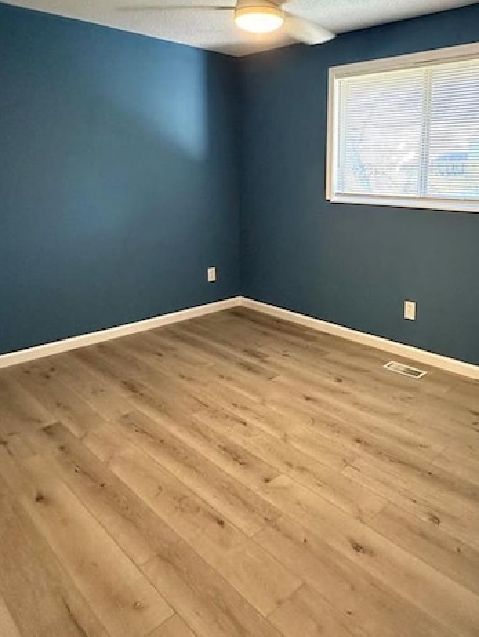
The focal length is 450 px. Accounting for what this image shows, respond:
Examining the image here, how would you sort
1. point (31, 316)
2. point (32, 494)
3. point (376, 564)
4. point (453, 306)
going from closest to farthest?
point (376, 564) → point (32, 494) → point (453, 306) → point (31, 316)

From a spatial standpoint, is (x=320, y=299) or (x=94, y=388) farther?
(x=320, y=299)

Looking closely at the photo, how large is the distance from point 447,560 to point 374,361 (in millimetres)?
1636

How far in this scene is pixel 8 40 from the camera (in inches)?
112

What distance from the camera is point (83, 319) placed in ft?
12.0

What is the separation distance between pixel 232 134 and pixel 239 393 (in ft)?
8.14

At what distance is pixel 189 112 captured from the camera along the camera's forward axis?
3.73 metres

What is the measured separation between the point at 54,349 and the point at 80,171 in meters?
1.30

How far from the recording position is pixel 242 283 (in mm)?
4538

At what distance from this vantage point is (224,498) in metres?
2.03

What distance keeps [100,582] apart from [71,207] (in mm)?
2485

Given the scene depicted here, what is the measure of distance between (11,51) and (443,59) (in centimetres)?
279

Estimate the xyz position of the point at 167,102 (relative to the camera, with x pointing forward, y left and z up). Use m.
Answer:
(3.59, 0.58, 1.83)

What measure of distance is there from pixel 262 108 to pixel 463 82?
1.85m

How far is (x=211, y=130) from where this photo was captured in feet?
12.8

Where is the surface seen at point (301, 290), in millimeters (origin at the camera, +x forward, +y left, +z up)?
(3897, -572, 289)

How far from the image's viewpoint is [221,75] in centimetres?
381

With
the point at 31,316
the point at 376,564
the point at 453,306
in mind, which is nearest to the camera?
the point at 376,564

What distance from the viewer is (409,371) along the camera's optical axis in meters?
2.99

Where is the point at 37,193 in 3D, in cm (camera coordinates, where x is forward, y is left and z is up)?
(324, 136, 91)

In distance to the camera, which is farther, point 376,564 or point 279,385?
point 279,385

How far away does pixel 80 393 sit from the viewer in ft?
9.78

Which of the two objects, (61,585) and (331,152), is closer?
(61,585)
